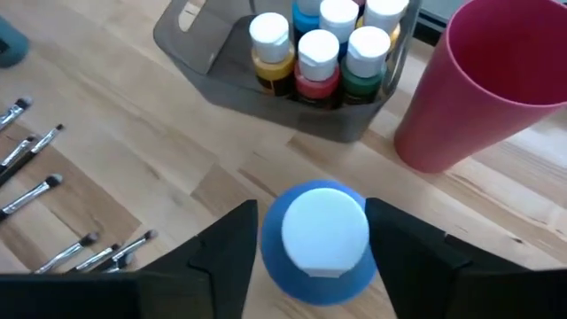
**Would a robot that picked up the white cap at pixel (x=325, y=231) and carried it to the red cup need to move it farther from the camera or closer to the camera?
a) farther b) closer**
a)

**Going by the image alone, is the red cup on the right or the left of the bottle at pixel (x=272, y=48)?
a) right b) left**
a)

**Is the white cap at pixel (x=325, y=231) thinner than 1 centimetre in width?
a) Yes b) No**
b)

**The red cup is the goal: which vertical direction on screen gets the white cap at pixel (x=325, y=231) there?
a) up b) down**
a)

**If the gripper picked up the white cap at pixel (x=325, y=231), would it bring it closer to the camera or farther from the camera to place it at the bottle?
a) farther b) closer**
a)

**quick one: does the red cup move right or left to get to the white cap at pixel (x=325, y=231)?
a) right b) left**
b)

